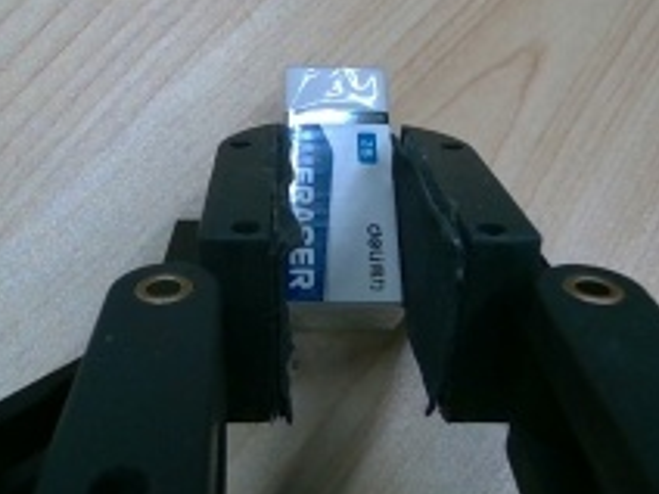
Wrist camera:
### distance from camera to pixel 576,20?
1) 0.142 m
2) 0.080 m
1)

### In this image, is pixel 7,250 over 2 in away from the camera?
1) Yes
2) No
1)

